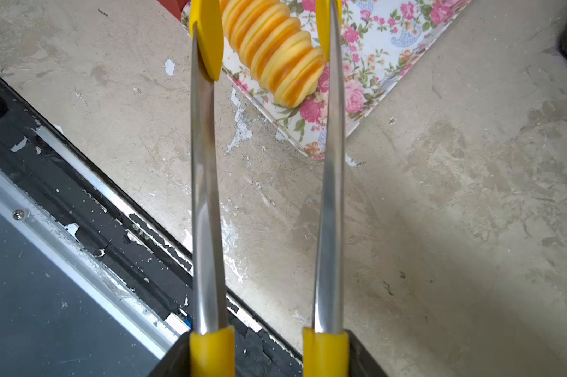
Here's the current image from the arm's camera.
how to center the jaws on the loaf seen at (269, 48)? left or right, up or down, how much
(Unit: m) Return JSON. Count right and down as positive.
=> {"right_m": 0.002, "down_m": -0.114}
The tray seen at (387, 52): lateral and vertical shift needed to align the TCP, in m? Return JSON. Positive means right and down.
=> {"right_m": 0.137, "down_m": -0.116}
